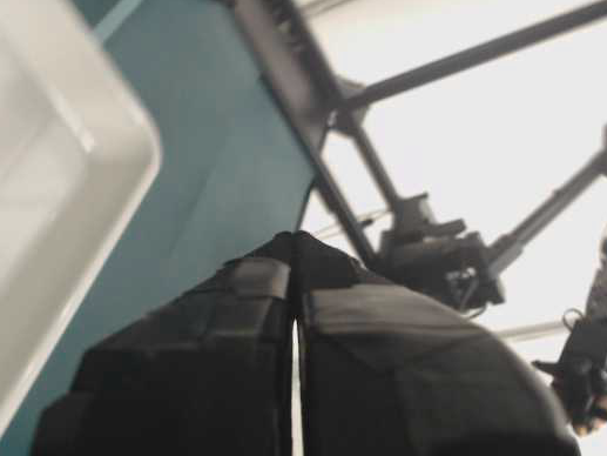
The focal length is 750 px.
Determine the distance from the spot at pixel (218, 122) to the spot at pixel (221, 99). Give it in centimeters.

2.6 centimeters

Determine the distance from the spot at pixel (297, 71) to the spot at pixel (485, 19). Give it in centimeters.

60.8 centimeters

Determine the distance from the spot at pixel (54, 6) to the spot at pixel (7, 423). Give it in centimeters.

22.8 centimeters

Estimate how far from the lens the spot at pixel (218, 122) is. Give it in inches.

24.4 inches

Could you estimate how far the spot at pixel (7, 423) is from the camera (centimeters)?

32.3 centimeters

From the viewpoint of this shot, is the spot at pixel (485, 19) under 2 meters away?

yep

